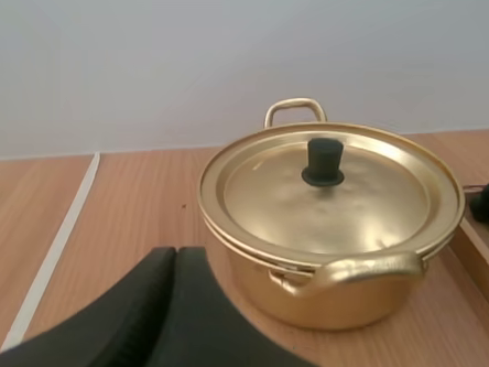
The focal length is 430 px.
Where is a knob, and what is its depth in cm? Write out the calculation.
Pixel: (323, 161)
Edges: (323, 138), (323, 186)
Apparent size = 186 - 138 = 48 px
Real size ≈ 3.2 cm
Distance = focal length · real size / apparent size = 430 · 3.2 / 48 = 28.7 cm
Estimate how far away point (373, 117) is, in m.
0.49
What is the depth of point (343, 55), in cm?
45.7
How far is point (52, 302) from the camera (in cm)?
30.9
